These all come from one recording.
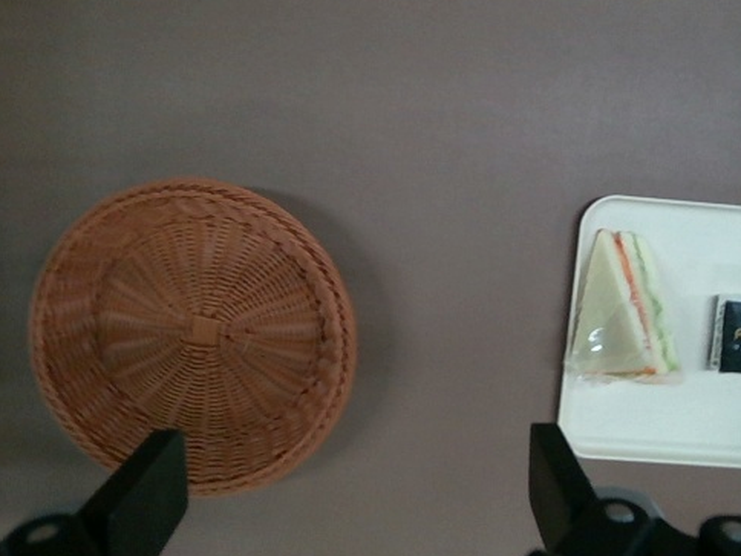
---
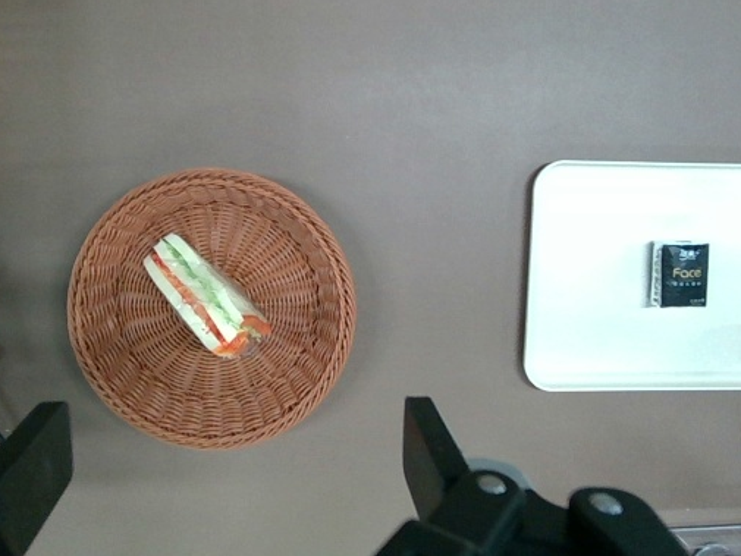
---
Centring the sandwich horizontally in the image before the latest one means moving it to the left.
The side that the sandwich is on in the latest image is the left.
